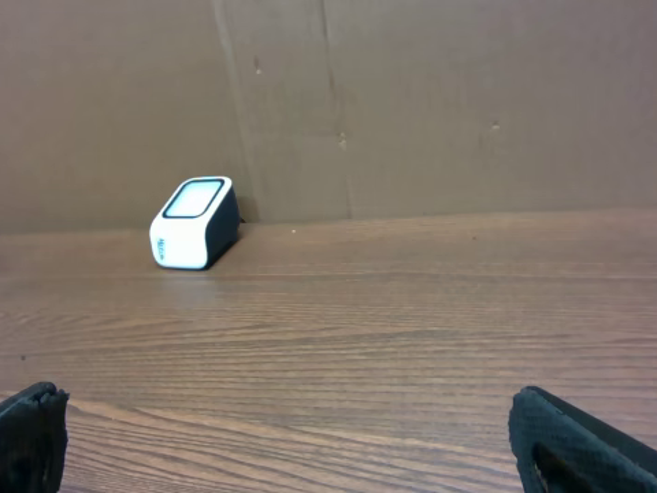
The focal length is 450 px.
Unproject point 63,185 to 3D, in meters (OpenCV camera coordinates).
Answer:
(-0.483, -0.111, 0.774)

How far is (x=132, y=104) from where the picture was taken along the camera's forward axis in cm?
66.1

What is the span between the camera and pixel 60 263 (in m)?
0.67

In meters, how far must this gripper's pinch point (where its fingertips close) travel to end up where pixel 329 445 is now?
0.24

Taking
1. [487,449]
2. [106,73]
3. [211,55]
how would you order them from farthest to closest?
[106,73] → [211,55] → [487,449]

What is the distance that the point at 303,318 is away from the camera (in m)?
0.45

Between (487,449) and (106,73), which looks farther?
(106,73)

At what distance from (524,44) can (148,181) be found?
57.3cm

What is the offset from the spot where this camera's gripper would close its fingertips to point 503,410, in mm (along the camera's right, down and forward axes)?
(127, 79, 221)

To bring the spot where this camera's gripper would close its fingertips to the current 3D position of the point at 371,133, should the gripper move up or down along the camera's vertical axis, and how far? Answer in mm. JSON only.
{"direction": "up", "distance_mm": 184}

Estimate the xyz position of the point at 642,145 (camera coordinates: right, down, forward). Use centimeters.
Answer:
(35.8, -11.5, 52.8)

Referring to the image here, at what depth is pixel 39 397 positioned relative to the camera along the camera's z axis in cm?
8.2

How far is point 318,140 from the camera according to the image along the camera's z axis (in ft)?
2.02

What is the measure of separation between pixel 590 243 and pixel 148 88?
61.5 centimetres

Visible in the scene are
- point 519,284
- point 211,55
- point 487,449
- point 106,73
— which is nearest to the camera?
point 487,449

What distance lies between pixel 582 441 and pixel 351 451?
0.25 meters

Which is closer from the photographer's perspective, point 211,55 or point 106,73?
point 211,55

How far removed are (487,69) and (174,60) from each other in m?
0.41

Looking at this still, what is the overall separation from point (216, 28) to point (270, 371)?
453 mm

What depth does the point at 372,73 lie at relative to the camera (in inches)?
21.94

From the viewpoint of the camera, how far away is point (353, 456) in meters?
0.30

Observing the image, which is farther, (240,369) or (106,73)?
(106,73)

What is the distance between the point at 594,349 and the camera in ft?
1.17

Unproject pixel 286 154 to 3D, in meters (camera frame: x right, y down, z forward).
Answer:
(-0.061, -0.133, 0.636)

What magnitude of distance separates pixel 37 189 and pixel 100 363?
545mm

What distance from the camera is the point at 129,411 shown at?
14.13 inches

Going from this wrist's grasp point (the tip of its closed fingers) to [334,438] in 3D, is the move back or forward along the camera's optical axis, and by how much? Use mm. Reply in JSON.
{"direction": "forward", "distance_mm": 216}
